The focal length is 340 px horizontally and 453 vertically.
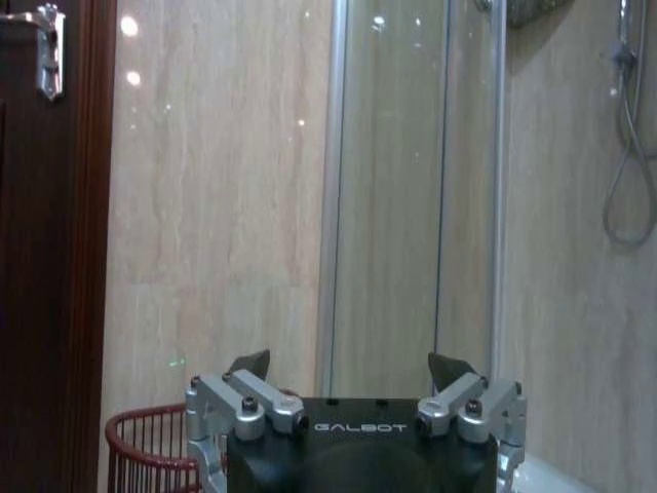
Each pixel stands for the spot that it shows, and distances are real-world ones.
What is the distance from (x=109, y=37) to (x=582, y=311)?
1486mm

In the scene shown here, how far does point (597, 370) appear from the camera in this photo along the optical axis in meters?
1.103

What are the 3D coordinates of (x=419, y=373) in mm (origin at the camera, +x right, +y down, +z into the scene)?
(171, 183, 652)

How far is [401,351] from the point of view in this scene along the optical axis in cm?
69.9

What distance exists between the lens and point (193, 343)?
0.784 m

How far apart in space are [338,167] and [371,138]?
0.439 ft

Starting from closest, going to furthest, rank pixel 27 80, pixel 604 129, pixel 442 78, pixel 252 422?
pixel 252 422 < pixel 442 78 < pixel 27 80 < pixel 604 129

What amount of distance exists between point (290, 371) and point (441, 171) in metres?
0.554

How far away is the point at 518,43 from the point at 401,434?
1638mm

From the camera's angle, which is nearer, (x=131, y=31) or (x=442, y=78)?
(x=442, y=78)

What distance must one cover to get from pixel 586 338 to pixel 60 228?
1547 mm

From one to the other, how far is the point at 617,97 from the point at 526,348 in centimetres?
72.2

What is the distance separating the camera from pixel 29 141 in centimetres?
71.2

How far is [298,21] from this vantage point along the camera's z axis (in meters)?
0.911

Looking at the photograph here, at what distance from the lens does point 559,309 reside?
1.209m

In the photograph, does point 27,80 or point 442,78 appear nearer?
point 442,78

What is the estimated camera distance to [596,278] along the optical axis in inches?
44.18

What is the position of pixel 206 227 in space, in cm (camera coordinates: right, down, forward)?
(-29.8, -3.8, 79.6)

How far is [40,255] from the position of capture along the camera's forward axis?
0.725 m

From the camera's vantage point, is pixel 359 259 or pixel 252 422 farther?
pixel 359 259

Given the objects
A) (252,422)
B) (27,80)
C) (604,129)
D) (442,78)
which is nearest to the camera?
(252,422)

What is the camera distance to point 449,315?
1.997 ft

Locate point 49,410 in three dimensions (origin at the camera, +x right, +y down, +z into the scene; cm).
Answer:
(-61.9, 26.7, 73.1)
